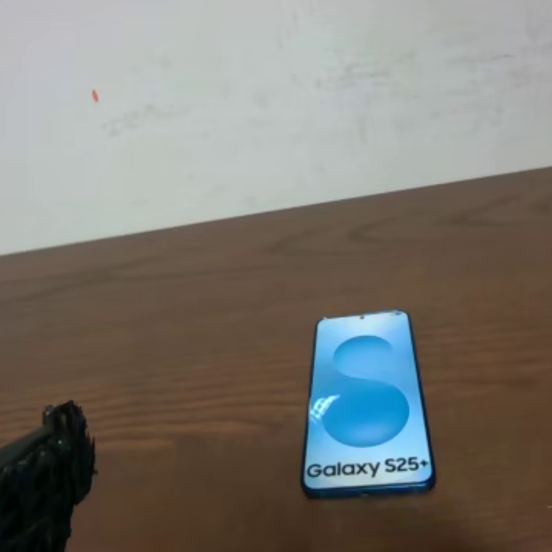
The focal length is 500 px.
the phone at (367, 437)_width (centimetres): 7
